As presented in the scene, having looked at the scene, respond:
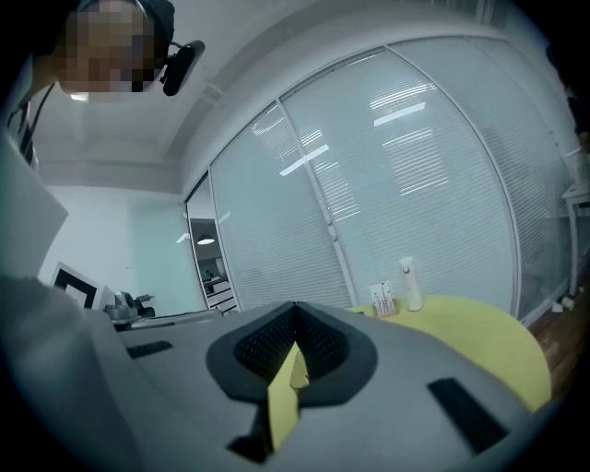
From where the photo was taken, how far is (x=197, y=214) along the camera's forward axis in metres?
2.05

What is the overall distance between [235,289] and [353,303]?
1017mm

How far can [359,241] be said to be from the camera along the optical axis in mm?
692

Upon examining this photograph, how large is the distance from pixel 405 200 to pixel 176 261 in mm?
2407

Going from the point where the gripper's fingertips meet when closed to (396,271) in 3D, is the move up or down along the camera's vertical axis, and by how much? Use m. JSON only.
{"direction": "down", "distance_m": 0.137}

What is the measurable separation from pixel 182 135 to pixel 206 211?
4.584ft

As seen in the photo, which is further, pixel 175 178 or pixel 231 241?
pixel 175 178

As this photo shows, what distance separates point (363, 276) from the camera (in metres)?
0.69

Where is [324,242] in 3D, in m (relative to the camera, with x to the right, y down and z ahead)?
(0.161, 0.051, 0.786)

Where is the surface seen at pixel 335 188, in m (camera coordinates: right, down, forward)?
(0.218, -0.253, 0.741)

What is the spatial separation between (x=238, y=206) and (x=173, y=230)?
4.354 feet

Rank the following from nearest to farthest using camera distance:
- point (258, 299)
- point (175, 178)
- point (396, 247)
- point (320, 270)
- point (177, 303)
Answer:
point (396, 247), point (320, 270), point (258, 299), point (177, 303), point (175, 178)

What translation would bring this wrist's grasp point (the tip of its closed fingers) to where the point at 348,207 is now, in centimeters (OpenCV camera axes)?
(28.6, -19.3, 60.8)

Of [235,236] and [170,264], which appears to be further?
[170,264]

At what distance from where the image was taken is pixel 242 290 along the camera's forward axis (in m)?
1.14

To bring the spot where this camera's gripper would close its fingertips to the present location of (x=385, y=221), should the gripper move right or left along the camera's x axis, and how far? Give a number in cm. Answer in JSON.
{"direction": "right", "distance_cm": 45.5}

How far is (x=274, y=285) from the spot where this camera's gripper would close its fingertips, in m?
0.93

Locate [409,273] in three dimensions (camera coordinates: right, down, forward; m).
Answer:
(0.387, 0.134, 0.388)

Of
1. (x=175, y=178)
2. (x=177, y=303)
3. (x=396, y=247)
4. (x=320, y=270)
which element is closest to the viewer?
(x=396, y=247)

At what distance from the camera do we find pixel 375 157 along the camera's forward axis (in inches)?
24.54

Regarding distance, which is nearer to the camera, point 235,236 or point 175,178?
point 235,236

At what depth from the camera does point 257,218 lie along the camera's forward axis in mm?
1016

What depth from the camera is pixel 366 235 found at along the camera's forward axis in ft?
2.21

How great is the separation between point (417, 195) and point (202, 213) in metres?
2.69

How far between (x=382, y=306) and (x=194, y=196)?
2416 millimetres

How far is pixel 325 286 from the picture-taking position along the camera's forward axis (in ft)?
2.59

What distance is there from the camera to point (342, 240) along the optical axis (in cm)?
73.5
